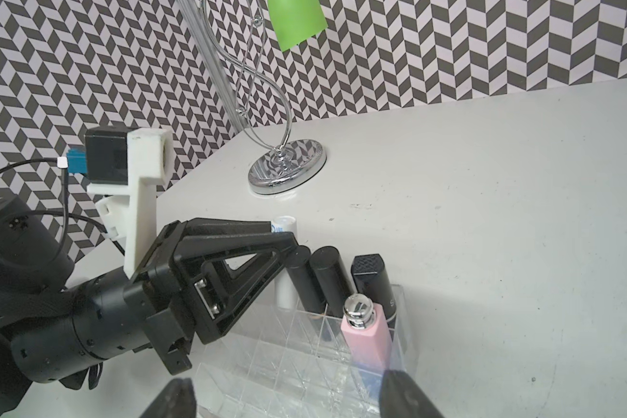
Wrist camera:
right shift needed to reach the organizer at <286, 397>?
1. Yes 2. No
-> 1
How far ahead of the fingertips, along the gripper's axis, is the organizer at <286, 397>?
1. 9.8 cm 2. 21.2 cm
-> 1
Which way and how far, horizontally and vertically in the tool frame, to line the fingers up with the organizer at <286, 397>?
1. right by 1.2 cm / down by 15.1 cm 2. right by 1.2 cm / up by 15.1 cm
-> 1
